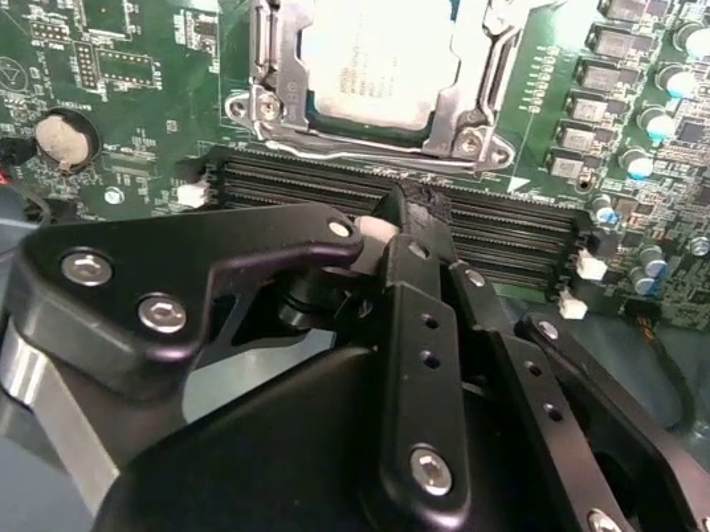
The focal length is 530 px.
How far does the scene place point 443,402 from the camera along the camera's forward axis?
0.244 ft

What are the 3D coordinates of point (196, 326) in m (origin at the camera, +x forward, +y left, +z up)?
(0.072, 0.021, -0.008)

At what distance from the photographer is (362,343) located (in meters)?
0.099

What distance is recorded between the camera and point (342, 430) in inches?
2.84

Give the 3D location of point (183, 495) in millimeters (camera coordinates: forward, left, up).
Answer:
(56, 18, -24)

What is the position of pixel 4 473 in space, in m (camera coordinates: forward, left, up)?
(0.143, 0.092, -0.054)

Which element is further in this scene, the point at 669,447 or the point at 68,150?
the point at 68,150

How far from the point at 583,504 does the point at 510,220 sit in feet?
0.455

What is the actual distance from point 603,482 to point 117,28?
18.8 centimetres

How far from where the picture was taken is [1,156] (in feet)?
0.640

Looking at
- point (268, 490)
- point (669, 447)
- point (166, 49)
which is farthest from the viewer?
point (166, 49)

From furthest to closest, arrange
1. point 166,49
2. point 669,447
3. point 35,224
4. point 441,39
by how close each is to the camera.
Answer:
point 35,224
point 166,49
point 441,39
point 669,447

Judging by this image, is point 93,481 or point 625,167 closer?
point 93,481

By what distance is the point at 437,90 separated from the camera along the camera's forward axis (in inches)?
6.48

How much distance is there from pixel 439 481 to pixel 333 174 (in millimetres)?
145

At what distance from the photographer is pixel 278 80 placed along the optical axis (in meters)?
0.170

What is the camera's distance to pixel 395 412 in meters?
0.069

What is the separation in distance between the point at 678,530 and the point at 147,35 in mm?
192

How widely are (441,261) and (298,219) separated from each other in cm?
3.9

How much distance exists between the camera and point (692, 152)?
17.0 centimetres

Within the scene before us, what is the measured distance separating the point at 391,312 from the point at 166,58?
0.449 feet

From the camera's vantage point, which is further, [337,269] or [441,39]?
[441,39]

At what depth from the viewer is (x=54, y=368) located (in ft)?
0.224
